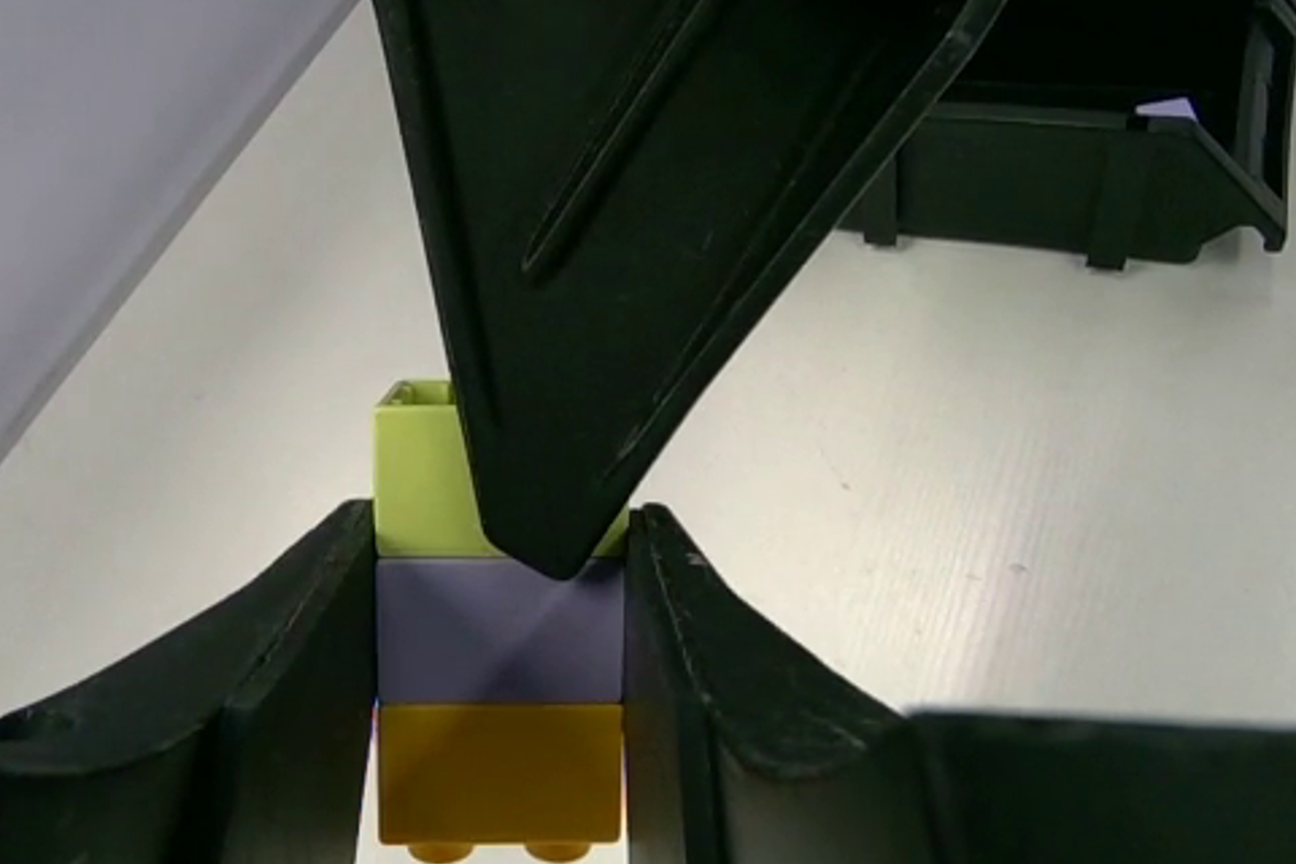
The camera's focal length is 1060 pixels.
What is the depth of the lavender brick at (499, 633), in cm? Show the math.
Real span ≈ 1.8 cm
Edges: (499, 560), (499, 700)
Span in pixels = 700 − 560 = 140 px
Distance from the camera = focal length × real span / span in pixels = 1060 × 1.8 / 140 = 13.6 cm
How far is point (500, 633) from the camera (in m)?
0.130
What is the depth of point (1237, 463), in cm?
36.8
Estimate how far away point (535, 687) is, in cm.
13.0
